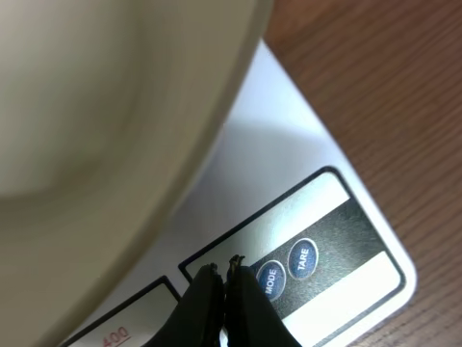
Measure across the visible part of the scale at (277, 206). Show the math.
Actual size ≈ 8.6 cm
Opposite edges: (180, 204), (370, 328)
Size in the image = √((370 - 180)² + (328 - 204)²) = 227 px
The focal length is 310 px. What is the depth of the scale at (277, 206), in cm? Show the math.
Depth = focal length · actual size / size in the image = 310 · 8.6 / 227 = 11.7 cm
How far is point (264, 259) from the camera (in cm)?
11.4
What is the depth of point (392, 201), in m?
0.13
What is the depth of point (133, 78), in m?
0.11
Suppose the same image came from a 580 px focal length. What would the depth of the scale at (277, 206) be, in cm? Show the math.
Depth = focal length · actual size / size in the image = 580 · 8.6 / 227 = 22.0 cm
